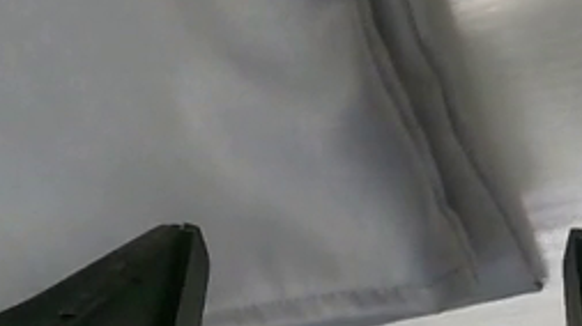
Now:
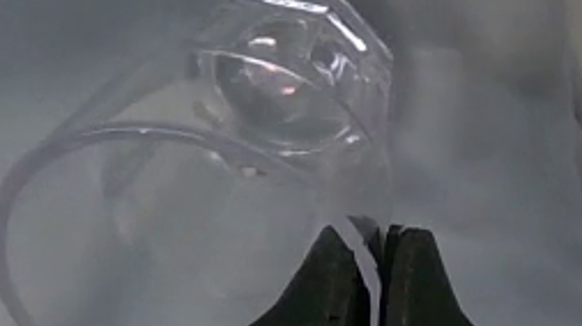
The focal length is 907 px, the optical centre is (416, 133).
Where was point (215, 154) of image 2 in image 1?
out of view
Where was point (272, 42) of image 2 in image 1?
out of view
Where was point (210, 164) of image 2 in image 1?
out of view
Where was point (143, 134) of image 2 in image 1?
out of view
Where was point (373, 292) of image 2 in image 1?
on the gripper
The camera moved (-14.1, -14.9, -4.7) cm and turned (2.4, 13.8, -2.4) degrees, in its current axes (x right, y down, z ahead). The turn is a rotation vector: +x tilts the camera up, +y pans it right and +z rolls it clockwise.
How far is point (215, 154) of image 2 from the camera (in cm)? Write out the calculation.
Same point in image 1: out of view, so can't triangulate
Depth by eye ≈ 20.6 cm
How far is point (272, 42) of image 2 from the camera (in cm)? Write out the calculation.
Same point in image 1: out of view, so can't triangulate
Depth by eye ≈ 19.5 cm
